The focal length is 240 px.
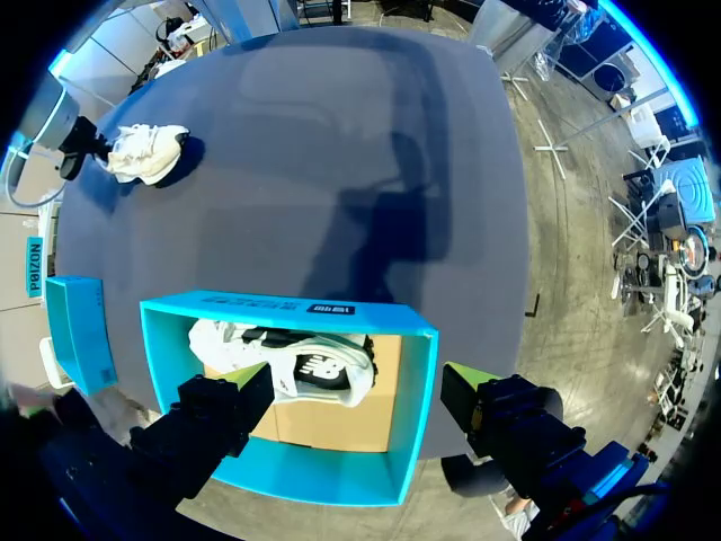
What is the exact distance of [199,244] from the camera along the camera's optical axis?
0.353 m

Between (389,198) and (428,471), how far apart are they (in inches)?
68.35

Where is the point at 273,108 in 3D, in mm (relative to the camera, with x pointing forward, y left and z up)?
(342, 159, 311)

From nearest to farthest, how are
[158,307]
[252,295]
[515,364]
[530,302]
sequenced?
[158,307] < [252,295] < [515,364] < [530,302]

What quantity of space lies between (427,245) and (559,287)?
1482 mm

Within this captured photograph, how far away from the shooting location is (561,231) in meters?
1.151

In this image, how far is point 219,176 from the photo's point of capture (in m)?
0.348

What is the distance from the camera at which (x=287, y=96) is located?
1.119 feet

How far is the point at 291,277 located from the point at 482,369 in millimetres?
366

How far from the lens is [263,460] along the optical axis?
30.7 centimetres

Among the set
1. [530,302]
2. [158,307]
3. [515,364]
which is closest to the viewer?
[158,307]

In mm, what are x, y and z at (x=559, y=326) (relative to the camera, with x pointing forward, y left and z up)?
(1182, -1381, -346)

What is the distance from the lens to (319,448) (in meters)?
0.364

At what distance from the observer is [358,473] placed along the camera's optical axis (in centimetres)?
30.4

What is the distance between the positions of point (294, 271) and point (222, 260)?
13.3 cm

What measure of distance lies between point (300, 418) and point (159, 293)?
0.371 metres

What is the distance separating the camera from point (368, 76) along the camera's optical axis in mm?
340

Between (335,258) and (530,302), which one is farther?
(530,302)

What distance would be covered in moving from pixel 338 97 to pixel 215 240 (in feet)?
1.100

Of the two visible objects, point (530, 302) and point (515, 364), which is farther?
point (530, 302)

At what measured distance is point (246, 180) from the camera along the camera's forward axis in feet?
1.145

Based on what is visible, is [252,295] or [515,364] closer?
[252,295]

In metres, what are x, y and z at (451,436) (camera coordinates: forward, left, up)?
(0.367, -0.183, -0.318)
